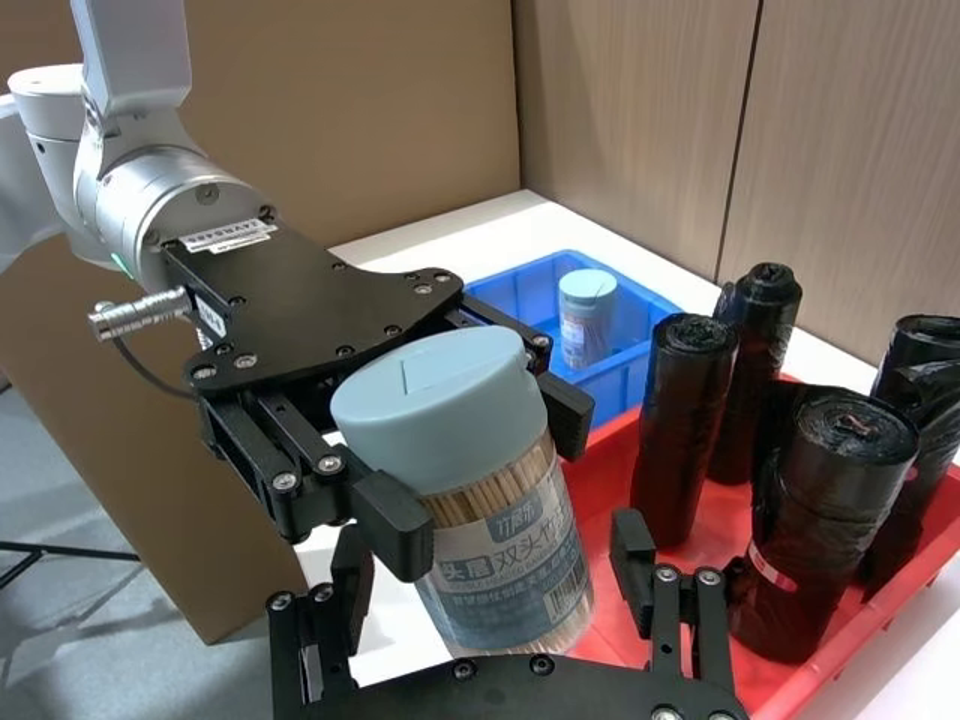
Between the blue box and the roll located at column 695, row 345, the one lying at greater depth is the blue box.
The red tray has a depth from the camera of 40.8 centimeters.
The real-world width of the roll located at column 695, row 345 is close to 4.0 centimeters.
